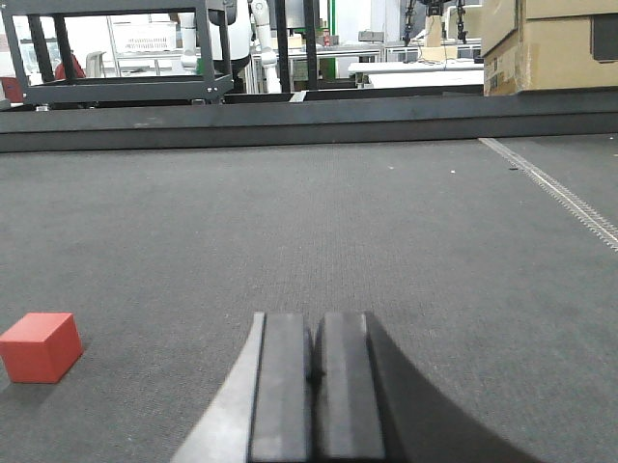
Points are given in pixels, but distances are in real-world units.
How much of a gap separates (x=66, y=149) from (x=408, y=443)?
1035mm

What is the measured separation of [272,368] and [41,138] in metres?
1.026

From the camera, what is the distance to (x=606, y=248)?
0.479 meters

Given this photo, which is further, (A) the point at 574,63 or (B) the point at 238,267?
(A) the point at 574,63

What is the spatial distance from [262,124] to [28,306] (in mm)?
573

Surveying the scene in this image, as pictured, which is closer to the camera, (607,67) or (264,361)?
(264,361)

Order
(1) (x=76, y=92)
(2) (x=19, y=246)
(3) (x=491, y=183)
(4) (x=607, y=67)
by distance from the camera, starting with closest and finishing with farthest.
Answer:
(2) (x=19, y=246)
(3) (x=491, y=183)
(4) (x=607, y=67)
(1) (x=76, y=92)

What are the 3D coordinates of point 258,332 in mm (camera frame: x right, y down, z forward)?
(-11, 25, 103)

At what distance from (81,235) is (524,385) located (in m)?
0.495

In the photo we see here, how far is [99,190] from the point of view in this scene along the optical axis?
2.388 ft

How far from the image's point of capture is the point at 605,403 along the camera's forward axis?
29.2 cm

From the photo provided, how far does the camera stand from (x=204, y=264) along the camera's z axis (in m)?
0.488

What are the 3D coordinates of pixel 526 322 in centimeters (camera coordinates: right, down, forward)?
(16.9, 8.4, 37.4)

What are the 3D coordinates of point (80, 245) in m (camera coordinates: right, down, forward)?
(-0.260, 0.035, 0.548)

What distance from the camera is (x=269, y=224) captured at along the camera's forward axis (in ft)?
1.896

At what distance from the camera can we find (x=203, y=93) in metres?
1.572

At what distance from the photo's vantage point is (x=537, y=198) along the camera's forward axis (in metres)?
0.614

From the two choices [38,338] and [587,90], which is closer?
[38,338]

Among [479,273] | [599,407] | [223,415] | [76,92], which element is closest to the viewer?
[223,415]

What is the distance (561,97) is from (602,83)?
0.213 ft

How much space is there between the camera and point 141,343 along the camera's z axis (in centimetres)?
37.0

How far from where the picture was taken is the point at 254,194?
2.239ft

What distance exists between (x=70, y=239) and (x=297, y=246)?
271 millimetres
